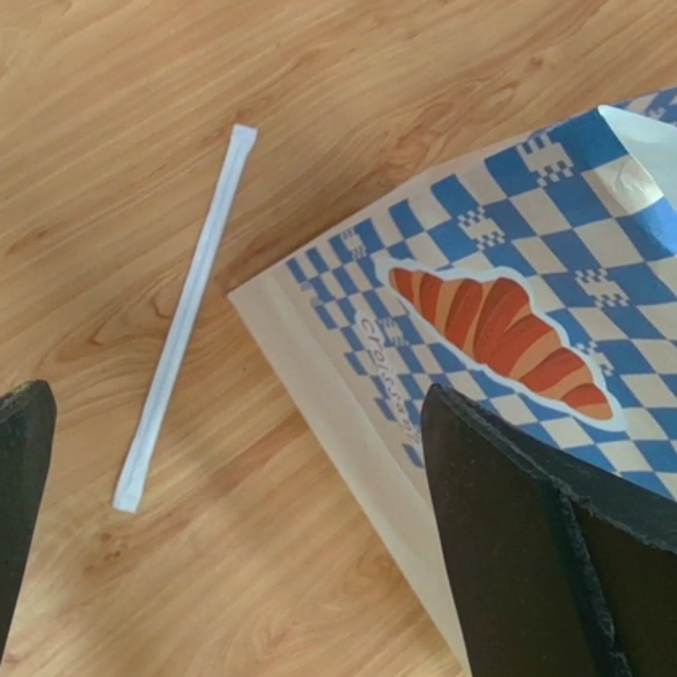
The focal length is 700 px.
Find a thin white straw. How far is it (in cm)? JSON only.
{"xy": [243, 134], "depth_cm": 43.6}
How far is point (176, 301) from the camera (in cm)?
41.4
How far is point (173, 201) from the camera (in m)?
0.421
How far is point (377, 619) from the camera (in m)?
0.418
